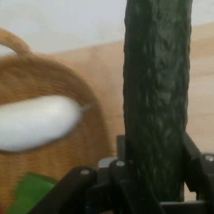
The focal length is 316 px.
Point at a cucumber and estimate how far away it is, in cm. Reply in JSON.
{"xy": [158, 89], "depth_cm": 14.5}
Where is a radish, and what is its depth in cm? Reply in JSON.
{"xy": [27, 123], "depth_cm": 37.2}
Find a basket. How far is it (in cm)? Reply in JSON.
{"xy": [53, 73], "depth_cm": 39.5}
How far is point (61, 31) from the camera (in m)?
0.467
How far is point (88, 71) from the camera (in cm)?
42.9
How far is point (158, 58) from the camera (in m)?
0.143
